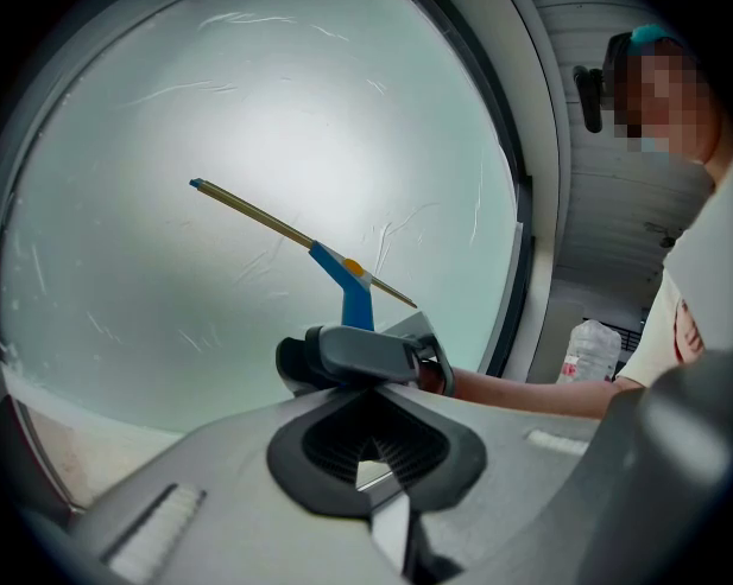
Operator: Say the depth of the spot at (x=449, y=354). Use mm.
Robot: 563
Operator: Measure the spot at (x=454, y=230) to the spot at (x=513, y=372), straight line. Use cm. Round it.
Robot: 188
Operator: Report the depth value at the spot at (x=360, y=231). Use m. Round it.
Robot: 0.24
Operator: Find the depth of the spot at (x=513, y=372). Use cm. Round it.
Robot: 142
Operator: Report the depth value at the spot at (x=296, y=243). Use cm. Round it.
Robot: 19
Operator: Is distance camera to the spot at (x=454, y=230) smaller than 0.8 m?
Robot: yes
